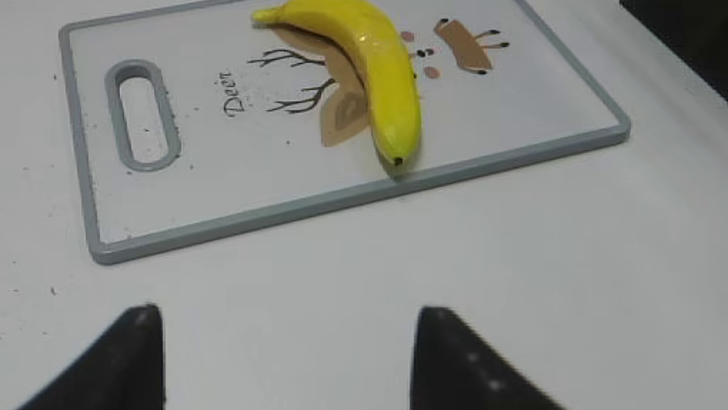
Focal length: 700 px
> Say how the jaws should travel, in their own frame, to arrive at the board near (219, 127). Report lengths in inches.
The hand-frame displacement from the fingertips to the board near (219, 127) is 1.7 inches to the left, 2.6 inches down and 14.0 inches forward.
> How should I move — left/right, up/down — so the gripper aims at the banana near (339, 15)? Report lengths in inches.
The in-plane displacement between the gripper axis and the banana amounts to 1.6 inches to the right and 0.1 inches up.
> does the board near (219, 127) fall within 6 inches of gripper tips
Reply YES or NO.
NO
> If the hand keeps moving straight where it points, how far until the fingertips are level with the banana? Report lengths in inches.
Only counting the approach direction, the banana is forward of the fingertip plane by 16.3 inches.
